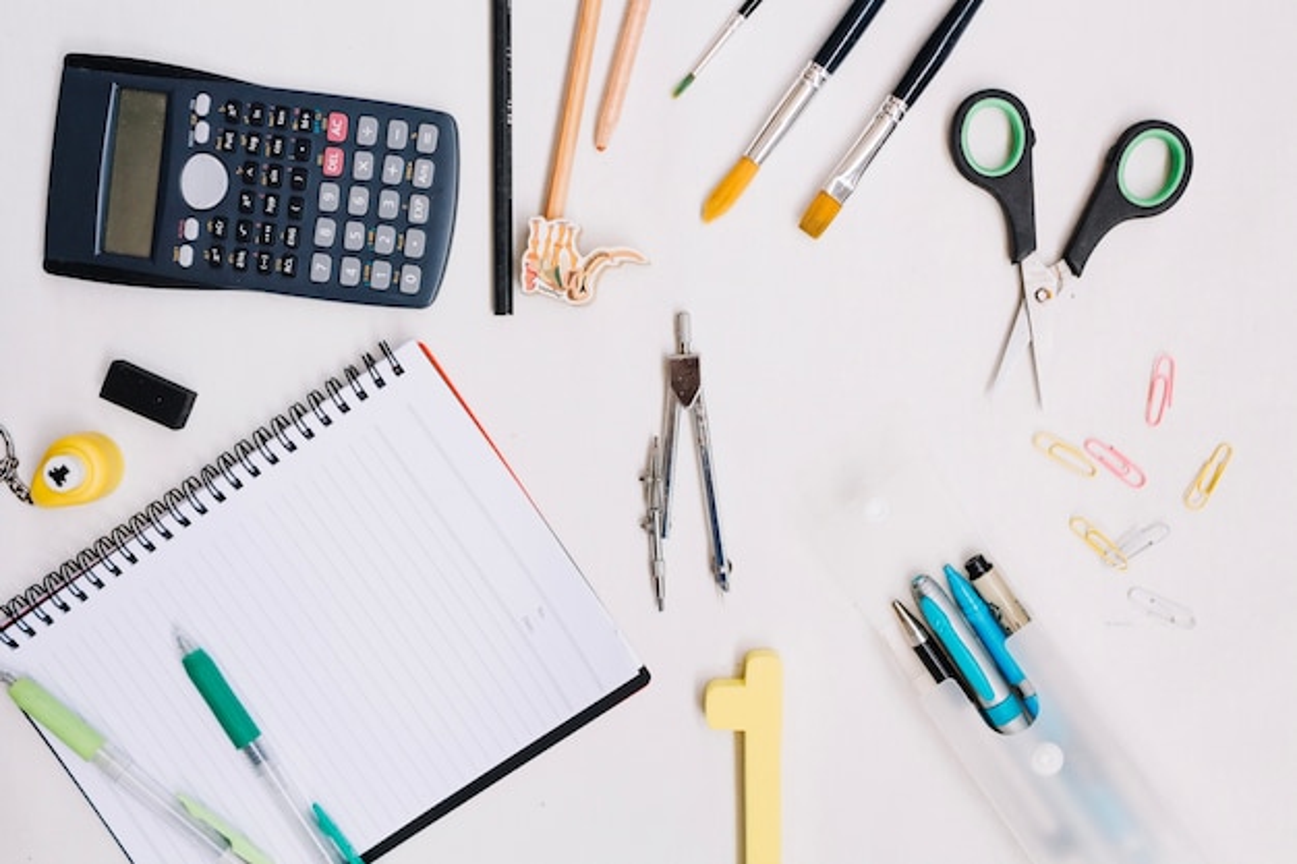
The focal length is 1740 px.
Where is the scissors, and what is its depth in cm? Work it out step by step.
Position in the image: (1088, 226)
Opposite edges: (993, 388), (1130, 127)
Size in pixels = sqrt((1130 - 993)^2 + (388 - 127)^2) = 295 px
Actual size: about 11.3 cm
Distance from the camera = focal length * actual size / size in pixels = 1740 * 11.3 / 295 = 66.7 cm
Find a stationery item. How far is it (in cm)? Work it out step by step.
Position in the image: (245, 187)
Opposite edges: (54, 162), (452, 216)
Size in pixels = sqrt((452 - 54)^2 + (216 - 162)^2) = 402 px
Actual size: about 15.6 cm
Distance from the camera = focal length * actual size / size in pixels = 1740 * 15.6 / 402 = 67.5 cm
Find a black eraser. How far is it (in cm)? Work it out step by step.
Position in the image: (148, 394)
Opposite edges: (106, 376), (187, 411)
Size in pixels = sqrt((187 - 106)^2 + (411 - 376)^2) = 88 px
Actual size: about 3.5 cm
Distance from the camera = focal length * actual size / size in pixels = 1740 * 3.5 / 88 = 69.2 cm
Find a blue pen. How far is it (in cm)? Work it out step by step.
Position in the image: (970, 657)
Opposite edges: (916, 577), (1018, 730)
Size in pixels = sqrt((1018 - 916)^2 + (730 - 577)^2) = 184 px
Actual size: about 7.2 cm
Distance from the camera = focal length * actual size / size in pixels = 1740 * 7.2 / 184 = 68.1 cm
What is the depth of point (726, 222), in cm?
68.0
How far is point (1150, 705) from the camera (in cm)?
69.1
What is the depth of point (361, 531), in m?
0.69
